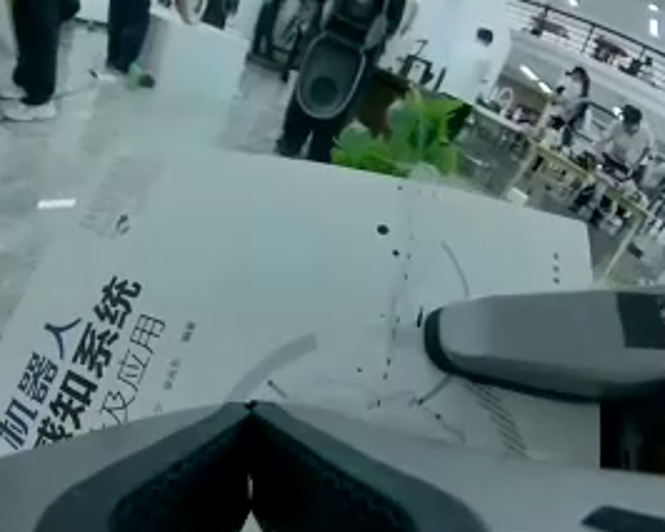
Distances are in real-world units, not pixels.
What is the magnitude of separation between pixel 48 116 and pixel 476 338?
2.149 m

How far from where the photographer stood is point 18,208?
983 millimetres

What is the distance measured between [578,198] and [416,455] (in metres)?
4.326

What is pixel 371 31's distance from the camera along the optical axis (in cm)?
192.6

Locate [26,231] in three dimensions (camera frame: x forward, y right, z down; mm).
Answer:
(932, -934, -87)

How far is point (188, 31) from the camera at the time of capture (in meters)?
2.478

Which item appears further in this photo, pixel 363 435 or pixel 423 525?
pixel 363 435

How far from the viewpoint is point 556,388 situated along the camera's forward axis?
0.114 meters

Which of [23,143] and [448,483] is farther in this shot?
[23,143]

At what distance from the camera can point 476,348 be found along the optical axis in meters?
0.115

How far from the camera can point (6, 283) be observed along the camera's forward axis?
2.541ft

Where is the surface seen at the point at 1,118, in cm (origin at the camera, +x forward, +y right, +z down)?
(128.6, -155.0, -67.8)

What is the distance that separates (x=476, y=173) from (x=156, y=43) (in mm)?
3491

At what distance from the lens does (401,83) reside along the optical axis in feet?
7.285

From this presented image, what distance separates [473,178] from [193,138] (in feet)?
10.410

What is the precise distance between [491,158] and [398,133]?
154.64 inches

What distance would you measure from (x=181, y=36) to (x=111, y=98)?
857mm

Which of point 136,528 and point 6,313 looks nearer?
point 136,528

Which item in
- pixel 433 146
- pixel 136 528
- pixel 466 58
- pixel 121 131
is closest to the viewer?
pixel 136 528

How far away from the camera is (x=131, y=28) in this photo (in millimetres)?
2406

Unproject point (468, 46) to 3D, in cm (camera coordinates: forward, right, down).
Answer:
(369.1, 155.1, -229.5)

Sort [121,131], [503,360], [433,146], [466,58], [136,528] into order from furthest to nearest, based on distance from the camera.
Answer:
1. [466,58]
2. [121,131]
3. [433,146]
4. [503,360]
5. [136,528]

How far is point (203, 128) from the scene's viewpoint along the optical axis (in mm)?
2267
